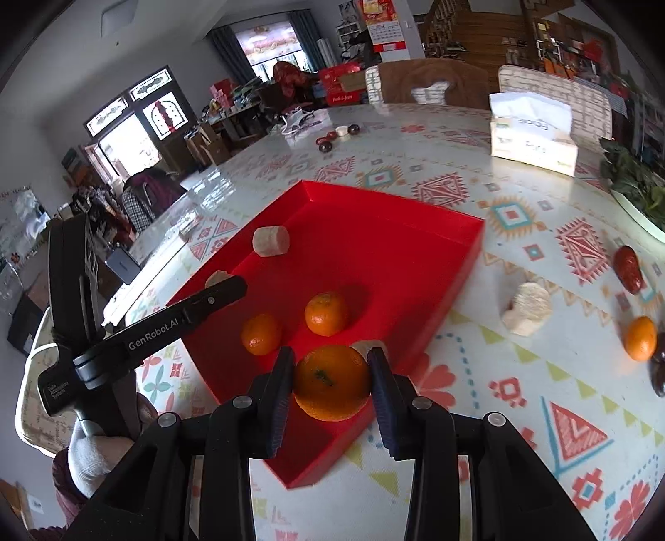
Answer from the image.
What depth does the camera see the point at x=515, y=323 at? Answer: 14.1 centimetres
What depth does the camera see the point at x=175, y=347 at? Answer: 25.2 centimetres
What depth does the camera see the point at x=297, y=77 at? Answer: 257.2 centimetres
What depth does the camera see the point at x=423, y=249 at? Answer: 21.9 centimetres
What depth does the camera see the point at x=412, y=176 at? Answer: 30.7 centimetres
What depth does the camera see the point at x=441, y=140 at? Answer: 35.9 centimetres
